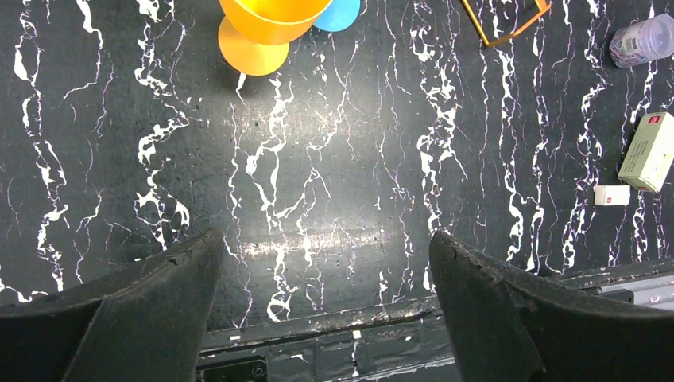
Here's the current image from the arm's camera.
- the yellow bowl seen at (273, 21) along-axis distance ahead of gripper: 14.2 cm
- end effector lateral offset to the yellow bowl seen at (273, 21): 3.5 cm left
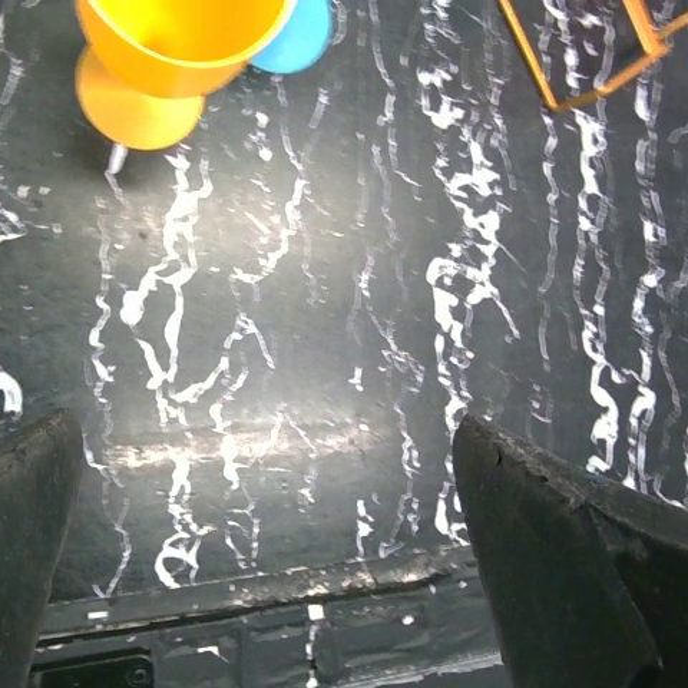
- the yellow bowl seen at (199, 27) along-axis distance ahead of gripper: 23.5 cm
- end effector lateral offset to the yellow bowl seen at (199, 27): 3.5 cm left
